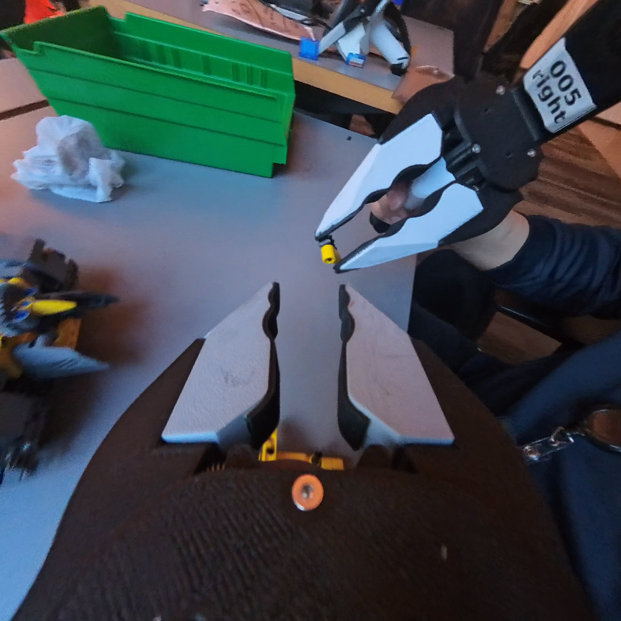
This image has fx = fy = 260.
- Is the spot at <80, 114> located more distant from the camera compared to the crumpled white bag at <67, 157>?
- yes
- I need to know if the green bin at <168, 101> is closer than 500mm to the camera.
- yes
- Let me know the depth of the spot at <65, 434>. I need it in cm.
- 17cm
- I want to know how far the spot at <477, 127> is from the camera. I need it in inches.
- 6in
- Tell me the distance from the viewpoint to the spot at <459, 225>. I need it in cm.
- 16cm
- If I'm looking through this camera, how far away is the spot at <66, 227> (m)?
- 0.27m
